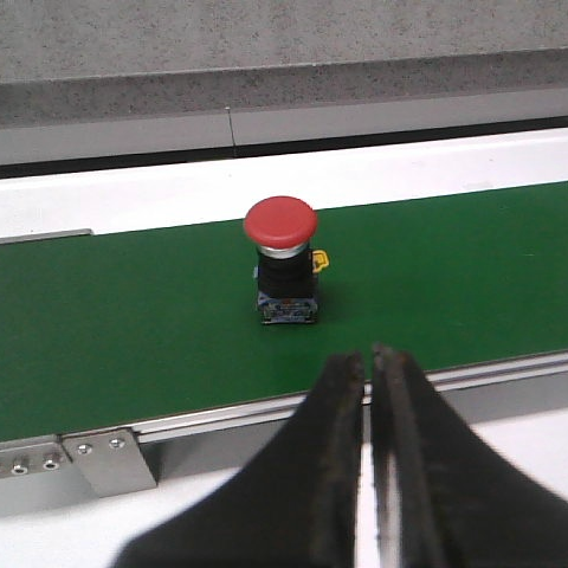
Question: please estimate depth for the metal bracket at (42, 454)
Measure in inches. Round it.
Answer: 12 inches.

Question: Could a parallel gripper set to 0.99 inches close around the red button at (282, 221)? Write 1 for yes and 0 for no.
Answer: 0

